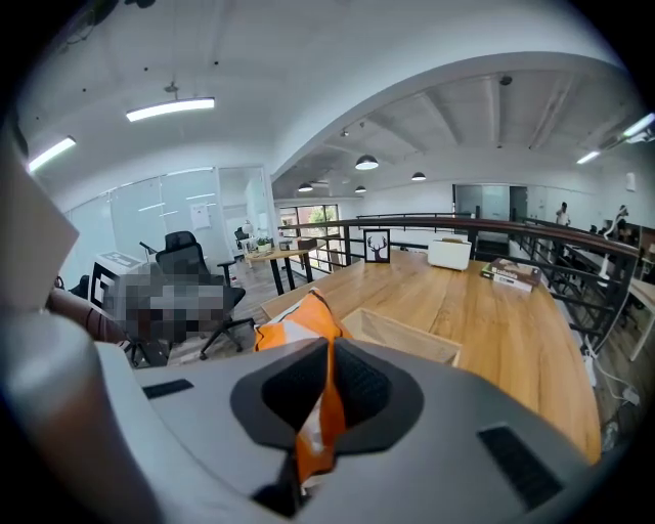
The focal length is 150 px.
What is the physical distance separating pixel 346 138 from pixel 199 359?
5878 mm

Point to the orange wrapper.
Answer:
[302, 320]

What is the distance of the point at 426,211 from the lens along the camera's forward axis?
17.897ft

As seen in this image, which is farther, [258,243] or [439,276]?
[258,243]

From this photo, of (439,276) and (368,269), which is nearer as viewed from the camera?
(439,276)

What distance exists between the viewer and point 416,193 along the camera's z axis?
5.55 metres

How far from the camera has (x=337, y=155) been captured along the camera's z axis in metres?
5.16

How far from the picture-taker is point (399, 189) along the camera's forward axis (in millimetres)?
5995

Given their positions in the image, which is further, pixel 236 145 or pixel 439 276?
pixel 236 145

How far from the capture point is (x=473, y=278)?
543mm

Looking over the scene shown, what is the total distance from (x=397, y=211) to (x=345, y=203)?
247.8cm

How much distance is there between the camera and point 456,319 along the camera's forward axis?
1.160 feet

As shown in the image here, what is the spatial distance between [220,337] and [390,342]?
185.5 cm

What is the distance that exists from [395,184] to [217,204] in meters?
6.42

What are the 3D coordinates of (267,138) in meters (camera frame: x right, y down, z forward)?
(-1.386, -2.774, 2.768)

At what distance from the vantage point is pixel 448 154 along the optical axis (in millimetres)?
4022

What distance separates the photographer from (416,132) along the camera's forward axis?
352.5 cm

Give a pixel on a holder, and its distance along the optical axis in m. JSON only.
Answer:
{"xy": [401, 337], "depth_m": 0.282}

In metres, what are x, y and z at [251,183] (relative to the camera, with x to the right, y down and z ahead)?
(-1.866, -1.883, 3.214)
